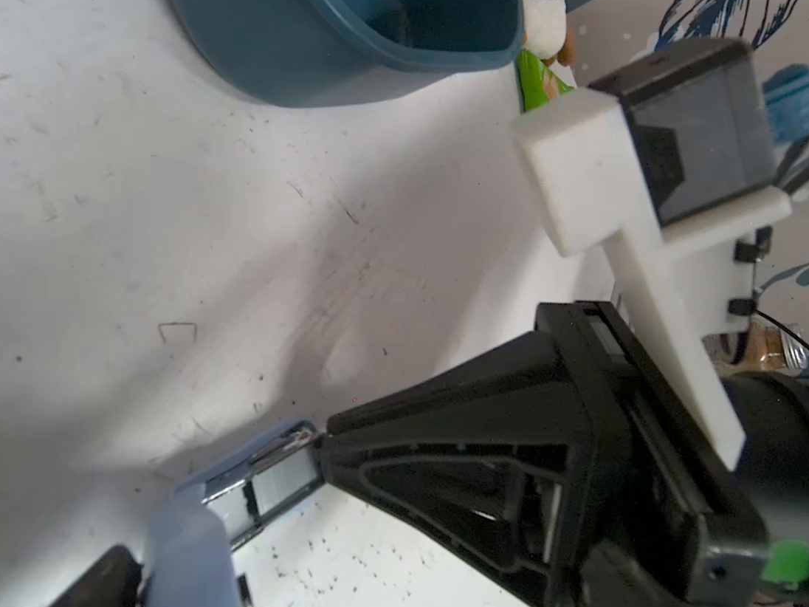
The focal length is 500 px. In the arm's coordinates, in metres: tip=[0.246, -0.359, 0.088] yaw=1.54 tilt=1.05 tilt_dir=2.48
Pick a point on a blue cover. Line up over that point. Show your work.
Blue cover: pixel (190, 602)
Spot straight below the gripper: (170, 532)
Error right in the image ≈ -0.024 m (measured in the arm's xy plane; from this camera angle, the point appears right of the landing spot)
Error up in the image ≈ -0.004 m
Image right, in the arm's axes = (cos(yaw), sin(yaw)) = (cos(1.54), sin(1.54)) = (0.031, 1.000)
Image up, in the arm's axes = (-sin(yaw), cos(yaw)) = (-1.000, 0.031)
Move = error right × image right + error up × image up = -0.024 × (0.031, 1.000) + (-0.004) × (-1.000, 0.031) = (0.003, -0.024) m
Goal = tip + move = (0.246, -0.359) + (0.003, -0.024) = (0.249, -0.383) m
Length of the move = √(0.003² + (-0.024)²) = 0.024 m
Lined up before the move (within 0.02 m)? 0.024 ≥ 0.02, so no
